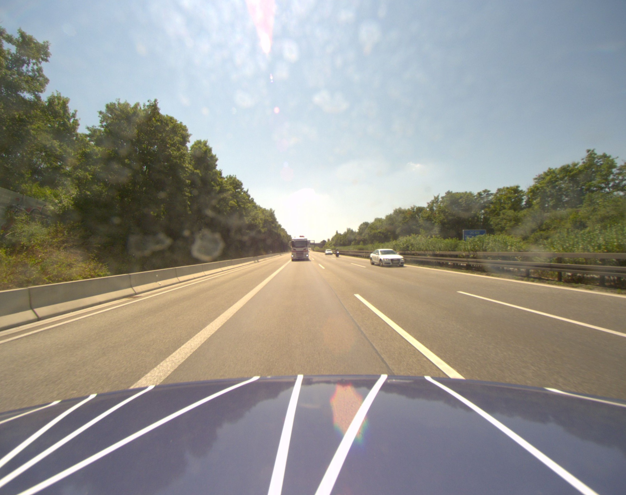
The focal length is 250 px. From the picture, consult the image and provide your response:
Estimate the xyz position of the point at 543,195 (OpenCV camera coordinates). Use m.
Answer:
(39.00, -8.71, 44.56)

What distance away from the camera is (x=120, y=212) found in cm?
1586

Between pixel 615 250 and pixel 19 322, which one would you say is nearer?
pixel 19 322

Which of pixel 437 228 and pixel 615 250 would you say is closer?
pixel 615 250

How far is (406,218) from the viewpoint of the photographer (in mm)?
78998

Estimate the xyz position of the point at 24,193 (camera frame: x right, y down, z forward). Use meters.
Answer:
(-14.77, -2.76, 11.88)

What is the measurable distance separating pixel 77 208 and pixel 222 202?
57.1 ft

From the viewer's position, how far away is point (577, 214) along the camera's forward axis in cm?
3547

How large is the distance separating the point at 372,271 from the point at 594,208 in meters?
39.6

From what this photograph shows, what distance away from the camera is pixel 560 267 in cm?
1005

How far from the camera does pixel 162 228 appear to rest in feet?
71.9

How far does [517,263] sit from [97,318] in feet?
57.8

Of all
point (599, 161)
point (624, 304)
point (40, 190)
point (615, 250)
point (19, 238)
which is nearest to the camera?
point (624, 304)

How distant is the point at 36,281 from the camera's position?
9172 mm

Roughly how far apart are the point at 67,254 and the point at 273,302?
11.6 m

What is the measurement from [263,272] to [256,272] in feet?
2.05

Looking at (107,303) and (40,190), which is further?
(40,190)

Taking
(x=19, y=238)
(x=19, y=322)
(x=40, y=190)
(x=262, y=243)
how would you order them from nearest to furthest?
(x=19, y=322) → (x=19, y=238) → (x=40, y=190) → (x=262, y=243)

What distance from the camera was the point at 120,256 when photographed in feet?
46.9

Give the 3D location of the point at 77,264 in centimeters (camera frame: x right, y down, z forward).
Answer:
(-1131, 82, 1123)

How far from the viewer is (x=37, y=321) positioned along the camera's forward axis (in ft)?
18.7

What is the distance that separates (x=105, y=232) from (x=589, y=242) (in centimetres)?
2333

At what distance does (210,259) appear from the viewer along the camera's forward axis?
26501 mm
